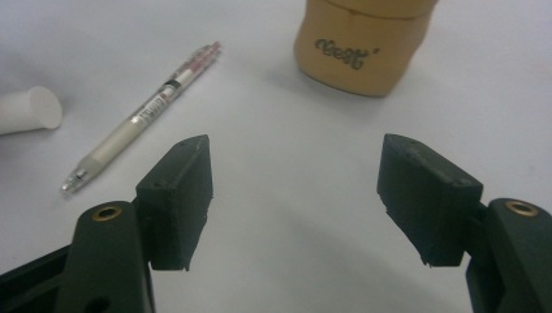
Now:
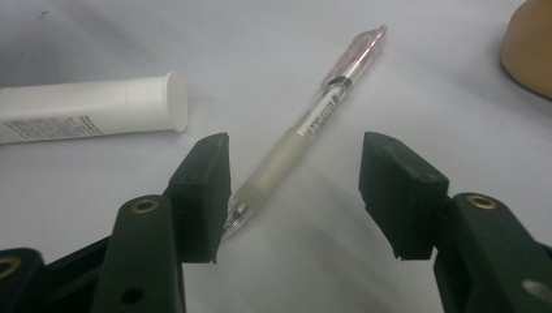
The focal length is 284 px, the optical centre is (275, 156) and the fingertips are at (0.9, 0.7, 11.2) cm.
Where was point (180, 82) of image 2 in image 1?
[50, 93]
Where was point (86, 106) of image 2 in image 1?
out of view
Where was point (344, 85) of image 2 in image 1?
[172, 86]
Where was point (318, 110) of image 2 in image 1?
[149, 104]
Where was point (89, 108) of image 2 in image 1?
out of view
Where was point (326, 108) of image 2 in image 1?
[154, 103]
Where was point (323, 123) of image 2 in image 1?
[154, 113]
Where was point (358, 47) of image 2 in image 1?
[193, 58]
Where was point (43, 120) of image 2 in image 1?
out of view
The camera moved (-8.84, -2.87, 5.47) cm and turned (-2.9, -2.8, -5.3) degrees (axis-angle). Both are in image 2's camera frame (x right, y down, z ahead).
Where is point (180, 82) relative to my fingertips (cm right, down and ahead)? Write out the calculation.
In image 1: (50, 93)
Lens distortion: small
With the camera's turn undone = (50, 93) rotated by (2.9, 2.8, 5.3) degrees = (76, 61)
Parallax in x = 76 - 180 = -104 px
Pixels from centre = 76 - 275 = -199 px
Depth = (focal length * move right - pixels from centre * move ahead) / parallax = (284 * (-8.84) - (-199) * 5.47) / (-104) = (-2510.56 - (-1088.53)) / (-104) = -1422.03 / (-104) = 13.7 cm
Right of the camera = (x - centre x) * depth / focal length = (180 - 275) * 13.7 / 284 = -4.6 cm
Down from the camera = (y - centre y) * depth / focal length = (82 - 156) * 13.7 / 284 = -3.6 cm
From the fingertips = (right, down, depth) - fingertips = (-4.6, -3.6, 13.7) - (0.9, 0.7, 11.2) = (-5.5, -4.3, 2.5) cm
If I closed now, would that point be between the fingertips? no
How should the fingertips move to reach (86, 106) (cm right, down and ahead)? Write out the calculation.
In image 1: out of view, so can't triangulate
Estimated depth ≈ 11.8 cm
Right of the camera = (x - centre x) * depth / focal length = (86 - 275) * 11.8 / 284 = -7.9 cm
Down from the camera = (y - centre y) * depth / focal length = (106 - 156) * 11.8 / 284 = -2.1 cm
From the fingertips = (right, down, depth) - fingertips = (-7.9, -2.1, 11.8) - (0.9, 0.7, 11.2) = (-8.8, -2.8, 0.6) cm
If I closed now, would that point be between the fingertips? no
